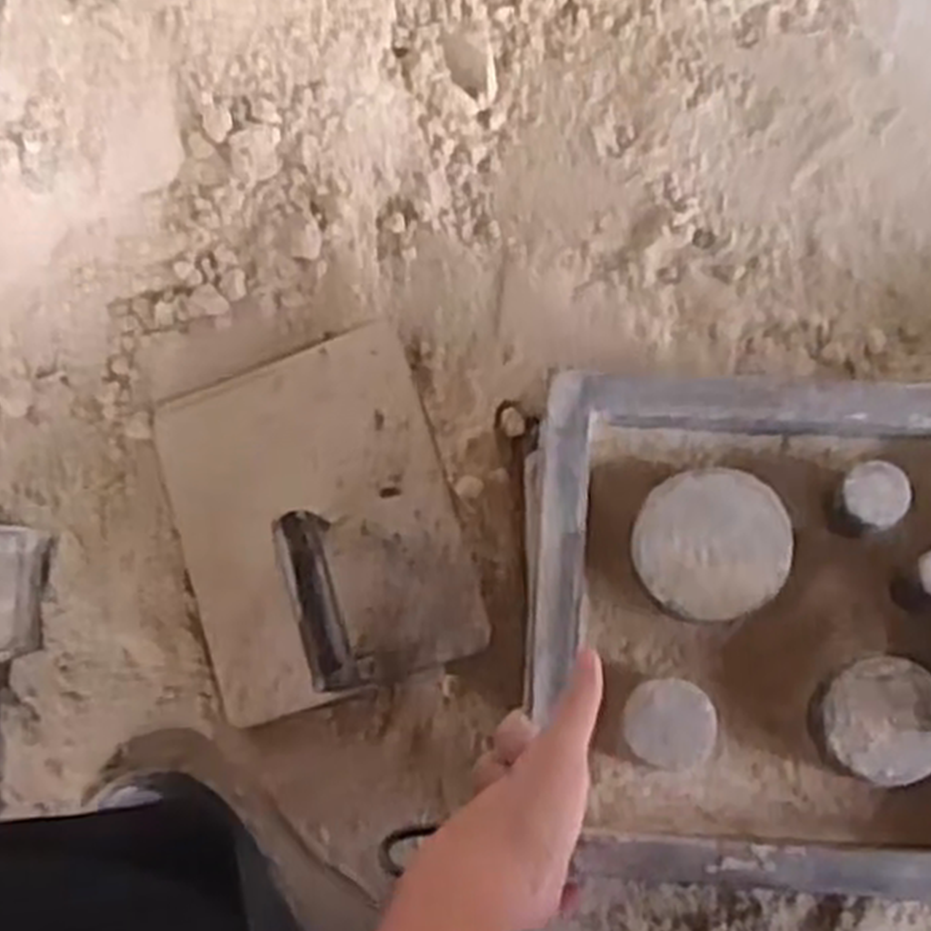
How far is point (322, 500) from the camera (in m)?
0.643
